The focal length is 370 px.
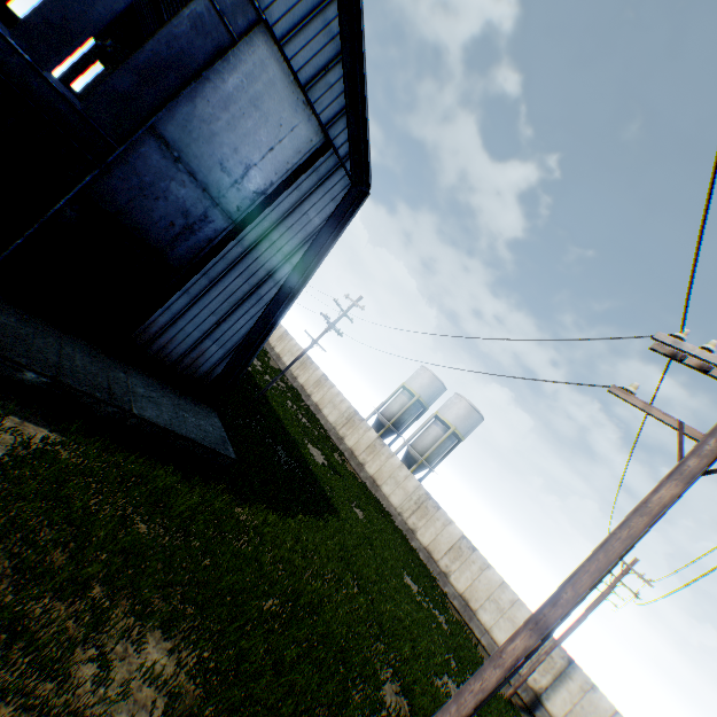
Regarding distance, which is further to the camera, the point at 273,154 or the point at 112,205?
the point at 273,154

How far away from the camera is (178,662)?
266 inches

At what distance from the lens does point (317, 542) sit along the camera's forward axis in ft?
48.5

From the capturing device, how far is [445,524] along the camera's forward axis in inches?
1080

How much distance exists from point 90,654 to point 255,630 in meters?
3.50

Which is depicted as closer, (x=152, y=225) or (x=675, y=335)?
(x=675, y=335)

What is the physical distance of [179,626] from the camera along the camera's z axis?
22.9 ft

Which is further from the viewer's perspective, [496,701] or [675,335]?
[496,701]

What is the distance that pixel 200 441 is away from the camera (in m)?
12.6

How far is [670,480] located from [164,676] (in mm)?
8421

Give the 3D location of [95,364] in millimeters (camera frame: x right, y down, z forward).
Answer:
(-7970, 173, 11131)

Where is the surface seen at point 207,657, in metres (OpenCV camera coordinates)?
(-2.88, 5.69, 6.96)

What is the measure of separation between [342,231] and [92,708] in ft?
46.9

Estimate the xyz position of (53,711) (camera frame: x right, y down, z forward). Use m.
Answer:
(-4.11, 4.76, 4.93)

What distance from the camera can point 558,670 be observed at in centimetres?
2071

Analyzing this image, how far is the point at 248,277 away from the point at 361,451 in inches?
929

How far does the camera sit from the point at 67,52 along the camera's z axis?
8742 mm

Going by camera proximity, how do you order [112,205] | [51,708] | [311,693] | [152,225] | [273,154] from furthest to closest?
[273,154] > [152,225] > [112,205] > [311,693] > [51,708]

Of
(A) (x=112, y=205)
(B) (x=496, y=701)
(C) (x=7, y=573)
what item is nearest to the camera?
(C) (x=7, y=573)

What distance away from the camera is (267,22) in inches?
413

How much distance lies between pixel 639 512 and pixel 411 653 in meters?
12.9

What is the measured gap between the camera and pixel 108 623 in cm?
636

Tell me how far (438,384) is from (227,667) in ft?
119
